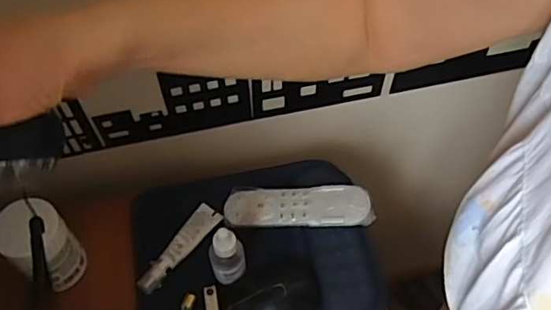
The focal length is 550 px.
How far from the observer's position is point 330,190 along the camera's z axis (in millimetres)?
574

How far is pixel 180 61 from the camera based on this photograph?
346mm

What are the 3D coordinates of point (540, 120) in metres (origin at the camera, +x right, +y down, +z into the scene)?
(0.128, -0.017, 0.264)

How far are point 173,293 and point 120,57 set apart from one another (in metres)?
0.30

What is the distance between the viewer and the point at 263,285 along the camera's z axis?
542 millimetres

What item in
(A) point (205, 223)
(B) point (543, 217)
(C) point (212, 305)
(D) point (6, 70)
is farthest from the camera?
(A) point (205, 223)

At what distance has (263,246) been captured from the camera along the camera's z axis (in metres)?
0.57

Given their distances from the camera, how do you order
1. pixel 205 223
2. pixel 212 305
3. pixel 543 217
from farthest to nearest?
pixel 205 223 > pixel 212 305 > pixel 543 217

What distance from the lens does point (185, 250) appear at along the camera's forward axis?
0.57 meters

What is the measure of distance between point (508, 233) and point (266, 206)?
1.102ft

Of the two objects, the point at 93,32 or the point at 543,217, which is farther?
the point at 93,32

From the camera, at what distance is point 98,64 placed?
30.6 centimetres

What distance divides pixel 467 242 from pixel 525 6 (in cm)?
13.5

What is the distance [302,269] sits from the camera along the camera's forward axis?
55.4 cm

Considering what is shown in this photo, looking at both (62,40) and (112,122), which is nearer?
(62,40)

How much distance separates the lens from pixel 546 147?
9.90 inches

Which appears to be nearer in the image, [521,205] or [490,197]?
[521,205]

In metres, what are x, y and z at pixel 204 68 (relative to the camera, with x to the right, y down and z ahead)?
(-0.047, -0.057, 0.360)

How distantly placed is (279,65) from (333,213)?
0.23 meters

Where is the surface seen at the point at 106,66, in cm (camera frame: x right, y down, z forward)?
(-9.5, -5.0, 31.0)

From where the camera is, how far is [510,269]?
0.27 meters

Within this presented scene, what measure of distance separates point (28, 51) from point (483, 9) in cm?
24.9
